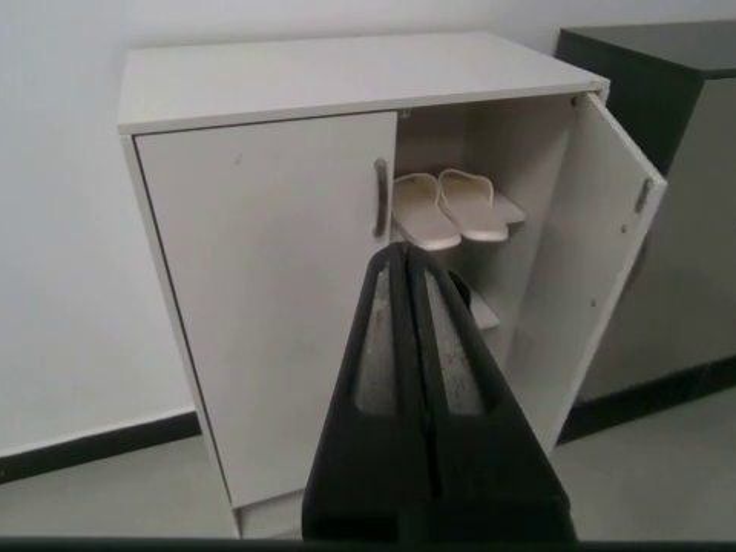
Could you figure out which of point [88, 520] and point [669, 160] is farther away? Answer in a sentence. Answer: From the camera's viewpoint, the farther of point [88, 520] and point [669, 160] is point [88, 520].
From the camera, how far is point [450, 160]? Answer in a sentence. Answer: Measured from the camera, point [450, 160] is 784 millimetres away.
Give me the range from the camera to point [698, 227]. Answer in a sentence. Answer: The scene depth at point [698, 227] is 694 millimetres.
